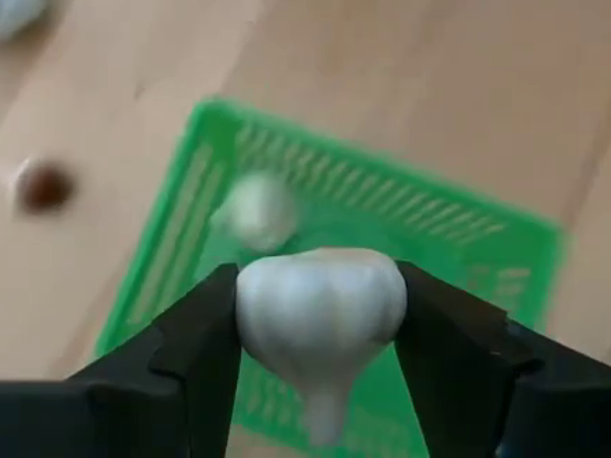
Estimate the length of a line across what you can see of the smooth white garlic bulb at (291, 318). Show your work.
Physical size ≈ 3.0 cm
Edges: (237, 289), (370, 361)
Size in the image = sqrt((370 - 237)^2 + (361 - 289)^2) = 151 px
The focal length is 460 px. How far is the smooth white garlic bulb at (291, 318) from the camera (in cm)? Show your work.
Distance = focal length * physical size / size in the image = 460 * 3.0 / 151 = 9.1 cm
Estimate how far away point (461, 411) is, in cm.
6.9
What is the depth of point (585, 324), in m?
0.228
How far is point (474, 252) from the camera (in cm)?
21.5
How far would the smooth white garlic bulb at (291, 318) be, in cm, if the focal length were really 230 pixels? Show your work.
Distance = focal length * physical size / size in the image = 230 * 3.0 / 151 = 4.6 cm
